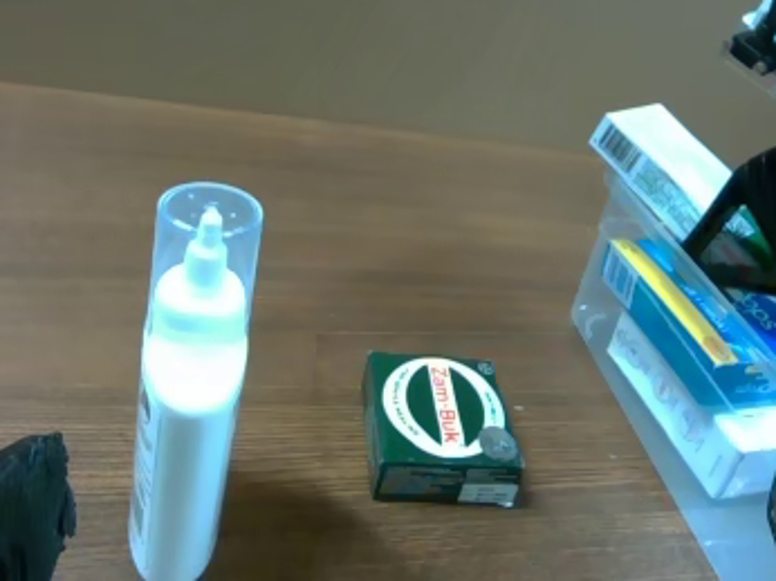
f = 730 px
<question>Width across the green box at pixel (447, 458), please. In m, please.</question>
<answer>0.064 m</answer>
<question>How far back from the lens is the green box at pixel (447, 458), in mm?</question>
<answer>301 mm</answer>
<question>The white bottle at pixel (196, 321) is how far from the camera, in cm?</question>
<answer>20.4 cm</answer>
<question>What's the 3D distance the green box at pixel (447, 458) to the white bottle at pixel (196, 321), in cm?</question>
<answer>14.0 cm</answer>
